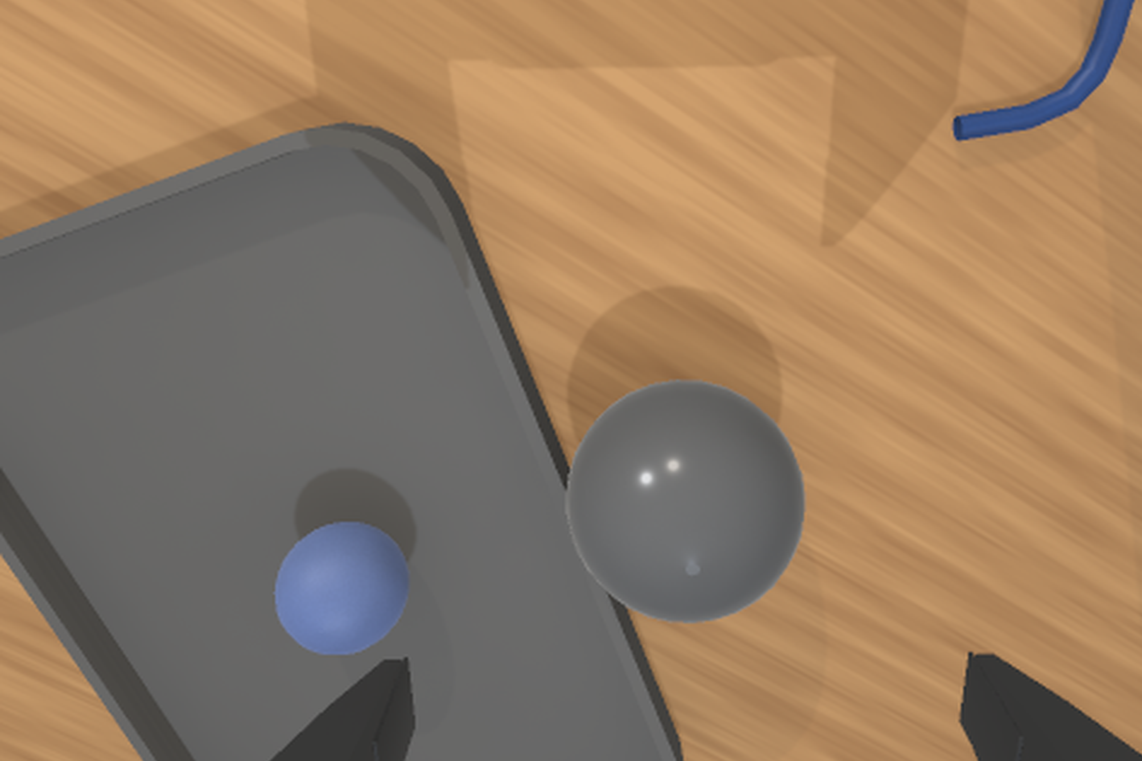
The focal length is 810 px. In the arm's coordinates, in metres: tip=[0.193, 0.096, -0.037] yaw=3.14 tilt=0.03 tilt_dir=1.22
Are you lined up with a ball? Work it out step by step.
Ball: at (686, 501)
Spot straight below the gripper: (671, 511)
Gap right in the picture: about 0.004 m
Gap up in the picture: about 0.002 m
Picture right, in the arm's axes = (cos(yaw), sin(yaw)) = (cos(3.14), sin(3.14)) = (-1.000, 0.002)
Picture up, in the arm's axes = (-sin(yaw), cos(yaw)) = (-0.002, -1.000)
Move = gap right * picture right + gap up * picture up = 0.004 * (-1.000, 0.002) + 0.002 * (-0.002, -1.000) = (-0.004, -0.002) m
Goal = tip + move = (0.193, 0.096) + (-0.004, -0.002) = (0.189, 0.094) m
Distance to move = sqrt((-0.004)^2 + (-0.002)^2) = 0.004 m
Lined up (within 0.02 m)? 0.004 < 0.02, so yes
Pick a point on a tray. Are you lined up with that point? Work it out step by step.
Tray: at (281, 423)
Spot straight below the gripper: (671, 511)
Gap right in the picture: about -0.120 m
Gap up in the picture: about -0.005 m, ignoring height (the point only appears above the landing spot because of the viewpoint)
Picture right, in the arm's axes = (cos(yaw), sin(yaw)) = (cos(3.14), sin(3.14)) = (-1.000, 0.002)
Picture up, in the arm's axes = (-sin(yaw), cos(yaw)) = (-0.002, -1.000)
Move = gap right * picture right + gap up * picture up = -0.120 * (-1.000, 0.002) + (-0.005) * (-0.002, -1.000) = (0.120, 0.005) m
Goal = tip + move = (0.193, 0.096) + (0.120, 0.005) = (0.313, 0.101) m
Distance to move = sqrt(0.120^2 + 0.005^2) = 0.120 m
Lined up (within 0.02 m)? 0.120 >= 0.02, so no
